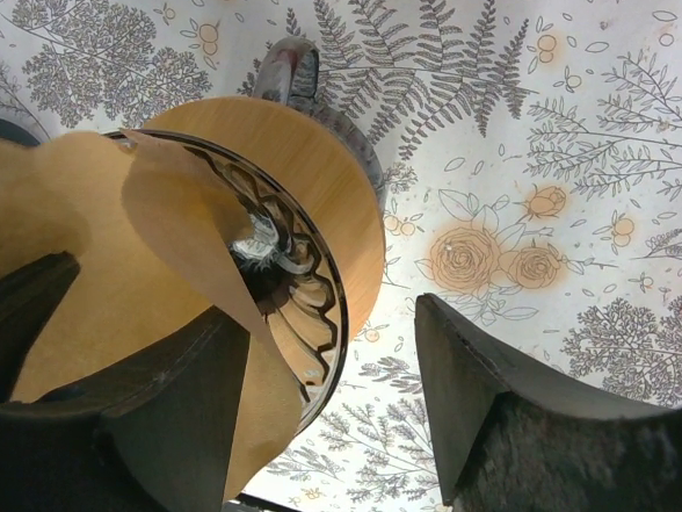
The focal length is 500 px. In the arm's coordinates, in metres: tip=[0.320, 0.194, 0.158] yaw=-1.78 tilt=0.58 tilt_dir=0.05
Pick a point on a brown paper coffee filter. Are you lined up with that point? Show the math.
Brown paper coffee filter: at (60, 194)
Spot straight below the gripper: (352, 254)
Gap right in the picture ≈ -0.070 m
Gap up in the picture ≈ 0.035 m
Picture right, in the arm's axes = (cos(yaw), sin(yaw)) = (cos(-1.78), sin(-1.78)) = (-0.208, -0.978)
Picture up, in the arm's axes = (-sin(yaw), cos(yaw)) = (0.978, -0.208)
Move = gap right * picture right + gap up * picture up = -0.070 * (-0.208, -0.978) + 0.035 * (0.978, -0.208) = (0.049, 0.061) m
Goal = tip + move = (0.320, 0.194) + (0.049, 0.061) = (0.369, 0.255) m
Distance to move = sqrt(0.049^2 + 0.061^2) = 0.078 m
Lined up (within 0.02 m)? 0.078 >= 0.02, so no
